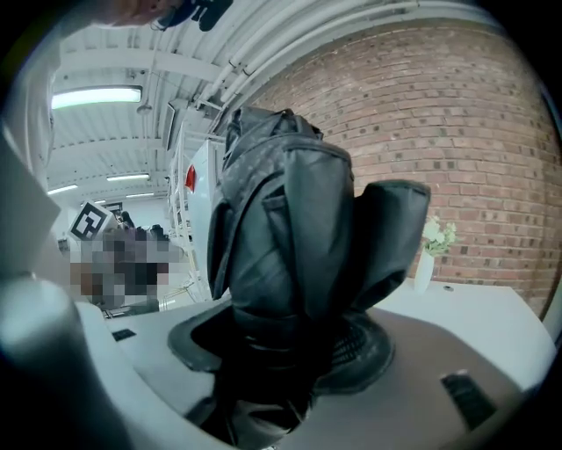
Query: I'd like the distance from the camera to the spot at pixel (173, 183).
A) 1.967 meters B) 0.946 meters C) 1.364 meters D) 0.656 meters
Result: C)
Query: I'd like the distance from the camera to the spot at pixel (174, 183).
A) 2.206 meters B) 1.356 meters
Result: B)
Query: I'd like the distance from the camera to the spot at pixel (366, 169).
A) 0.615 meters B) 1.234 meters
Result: A)
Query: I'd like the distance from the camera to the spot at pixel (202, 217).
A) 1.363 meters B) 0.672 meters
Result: B)
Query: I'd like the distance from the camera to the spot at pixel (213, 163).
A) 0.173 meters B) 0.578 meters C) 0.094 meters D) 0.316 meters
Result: B)
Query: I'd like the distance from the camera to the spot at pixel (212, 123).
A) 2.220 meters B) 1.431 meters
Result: B)
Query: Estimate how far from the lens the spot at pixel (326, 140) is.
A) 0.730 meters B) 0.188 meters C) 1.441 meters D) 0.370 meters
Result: A)
